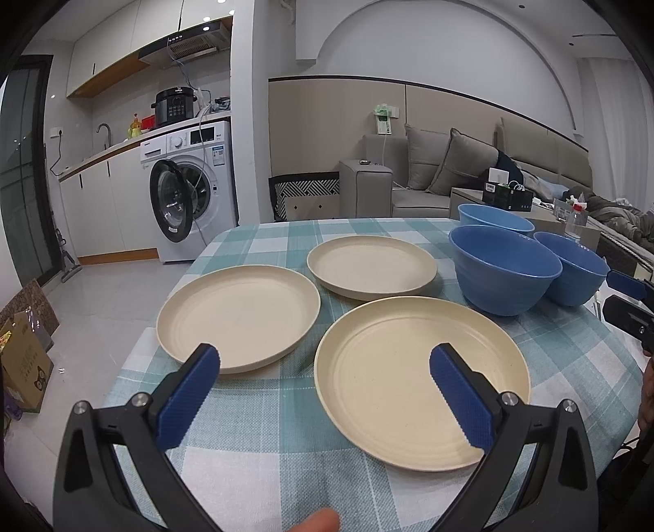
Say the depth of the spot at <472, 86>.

1.439 meters

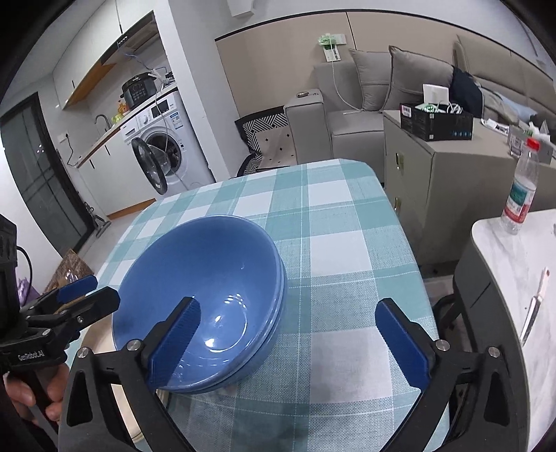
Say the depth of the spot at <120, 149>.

1.297 meters

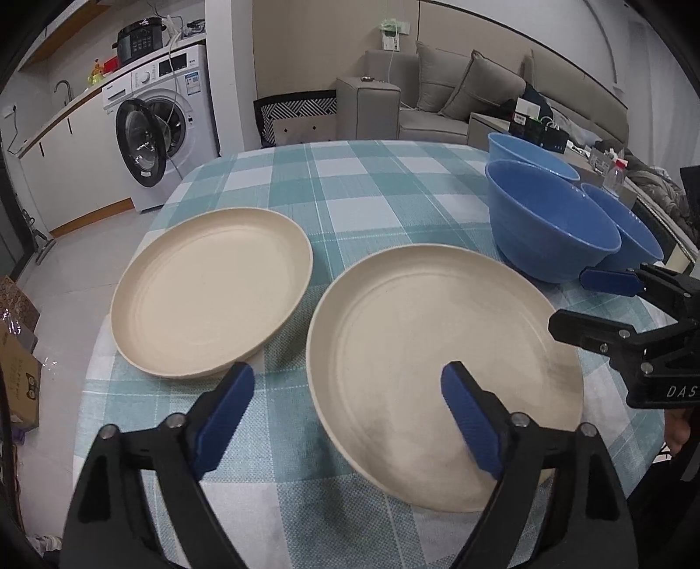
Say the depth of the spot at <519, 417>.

0.067 meters

